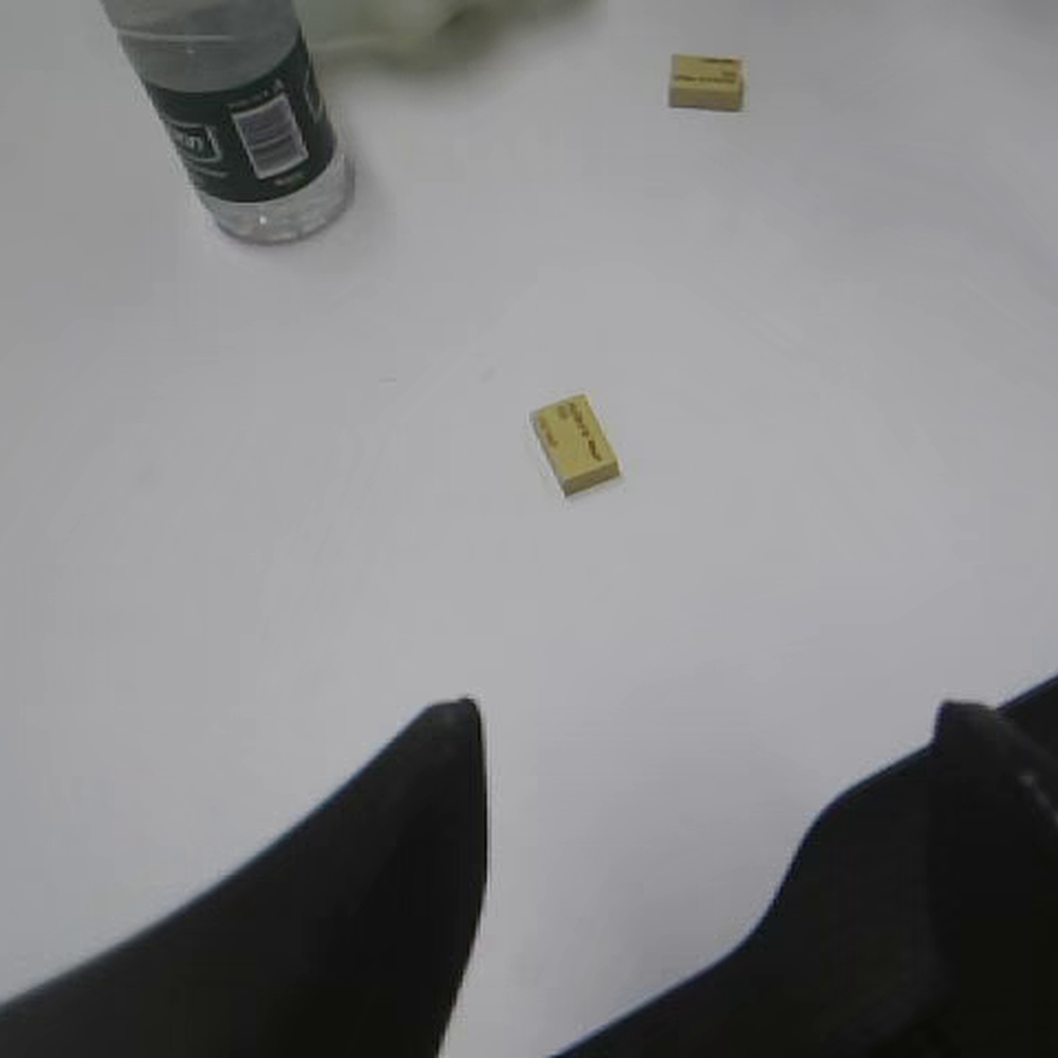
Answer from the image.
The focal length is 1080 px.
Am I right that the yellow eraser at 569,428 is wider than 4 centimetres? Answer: no
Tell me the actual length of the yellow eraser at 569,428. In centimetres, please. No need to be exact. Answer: The object referred to as the yellow eraser at 569,428 is roughly 3 centimetres long.
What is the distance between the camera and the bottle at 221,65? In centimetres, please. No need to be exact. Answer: The z-distance from the camera to the bottle at 221,65 is 37 centimetres.
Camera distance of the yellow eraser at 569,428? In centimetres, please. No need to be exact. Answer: The range from the camera to the yellow eraser at 569,428 is 39 centimetres.
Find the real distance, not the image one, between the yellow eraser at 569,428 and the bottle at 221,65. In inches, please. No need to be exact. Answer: The yellow eraser at 569,428 and the bottle at 221,65 sit about 7 inches from each other.
